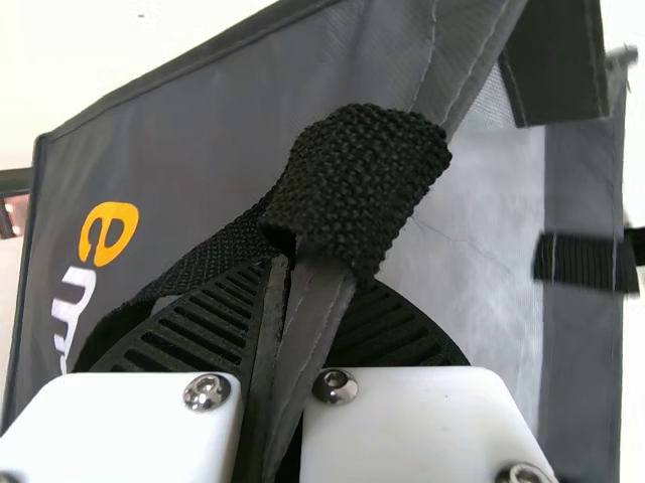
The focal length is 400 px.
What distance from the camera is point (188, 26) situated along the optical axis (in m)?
0.535

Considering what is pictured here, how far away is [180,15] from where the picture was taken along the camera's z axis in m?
0.532

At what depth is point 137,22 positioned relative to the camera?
1.635 ft
